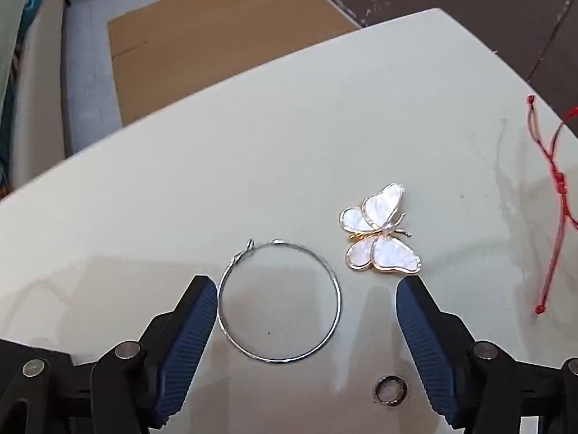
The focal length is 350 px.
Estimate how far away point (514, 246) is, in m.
0.142
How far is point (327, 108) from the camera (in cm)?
17.8
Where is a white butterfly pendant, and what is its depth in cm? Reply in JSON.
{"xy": [372, 222], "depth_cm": 14.8}
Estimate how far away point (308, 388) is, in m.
0.118
